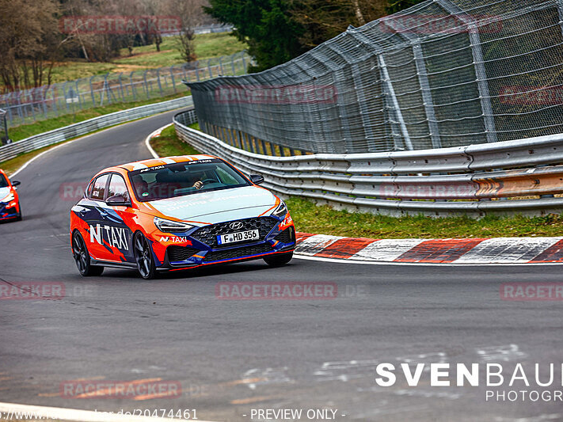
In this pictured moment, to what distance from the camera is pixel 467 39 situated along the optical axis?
2251cm

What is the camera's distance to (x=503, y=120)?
2204 centimetres

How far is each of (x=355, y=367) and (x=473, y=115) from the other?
1317 cm

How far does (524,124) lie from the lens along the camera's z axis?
69.9 ft

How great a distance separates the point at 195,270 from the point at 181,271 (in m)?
0.17

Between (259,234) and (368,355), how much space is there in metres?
9.43

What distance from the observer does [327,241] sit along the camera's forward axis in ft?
78.0

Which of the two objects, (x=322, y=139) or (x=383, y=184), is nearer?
(x=383, y=184)

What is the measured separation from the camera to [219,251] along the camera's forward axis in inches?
773

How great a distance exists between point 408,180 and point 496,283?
36.0ft

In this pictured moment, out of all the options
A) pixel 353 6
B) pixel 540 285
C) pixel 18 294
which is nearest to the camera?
pixel 540 285

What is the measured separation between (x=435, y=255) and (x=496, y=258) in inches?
63.4

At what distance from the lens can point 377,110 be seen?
27849 millimetres

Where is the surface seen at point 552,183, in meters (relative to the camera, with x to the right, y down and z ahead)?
(3.25, -0.33, 20.57)

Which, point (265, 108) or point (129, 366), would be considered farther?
point (265, 108)

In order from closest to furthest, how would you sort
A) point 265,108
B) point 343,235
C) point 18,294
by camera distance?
1. point 18,294
2. point 343,235
3. point 265,108

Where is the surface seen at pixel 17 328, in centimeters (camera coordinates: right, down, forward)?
(-240, 108, 1565)

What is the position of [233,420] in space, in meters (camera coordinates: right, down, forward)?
(-0.24, 1.07, 8.76)

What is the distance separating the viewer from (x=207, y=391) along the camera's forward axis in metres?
9.82

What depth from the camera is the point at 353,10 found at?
67856mm

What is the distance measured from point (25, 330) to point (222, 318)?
2155 mm

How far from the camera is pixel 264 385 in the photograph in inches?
385

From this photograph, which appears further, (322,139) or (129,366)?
(322,139)
